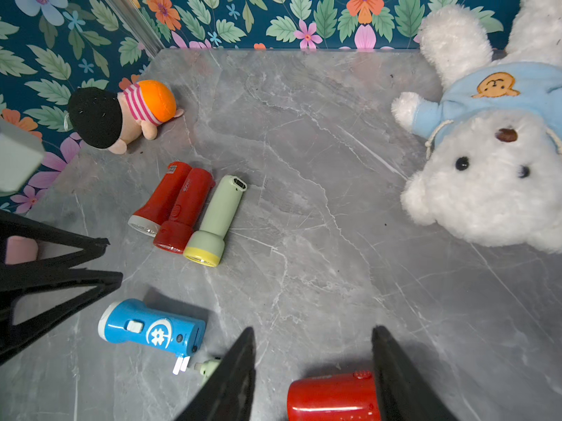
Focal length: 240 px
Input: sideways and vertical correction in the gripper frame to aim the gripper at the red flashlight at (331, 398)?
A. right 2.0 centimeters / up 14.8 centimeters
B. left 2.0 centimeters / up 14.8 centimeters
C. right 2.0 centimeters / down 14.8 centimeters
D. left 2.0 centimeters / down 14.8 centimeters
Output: C.
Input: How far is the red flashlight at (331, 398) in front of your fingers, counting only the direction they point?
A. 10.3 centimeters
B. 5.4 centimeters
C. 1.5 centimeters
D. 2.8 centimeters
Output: B.
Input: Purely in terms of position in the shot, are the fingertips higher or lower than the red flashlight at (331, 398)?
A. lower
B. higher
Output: B.
